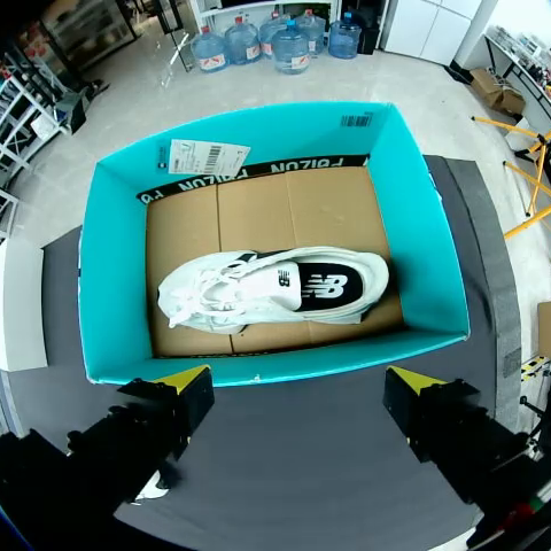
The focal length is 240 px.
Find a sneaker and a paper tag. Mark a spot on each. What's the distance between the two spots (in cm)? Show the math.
Sneaker: at (219, 292), depth ≈ 25.8 cm
Paper tag: at (192, 157), depth ≈ 27.8 cm
Gap across the image ≈ 19.2 cm
Depth gap = 27.8 - 25.8 = 2.0 cm
Distance = sqrt(gap across the image^2 + depth gap^2) = sqrt(19.2^2 + 2.0^2) = 19.3 cm
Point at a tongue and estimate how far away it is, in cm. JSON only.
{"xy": [276, 281], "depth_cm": 25.0}
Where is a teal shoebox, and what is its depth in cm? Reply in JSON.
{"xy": [288, 137], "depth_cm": 27.8}
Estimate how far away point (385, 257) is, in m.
0.347
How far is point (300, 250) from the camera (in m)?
0.257
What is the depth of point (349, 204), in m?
0.359
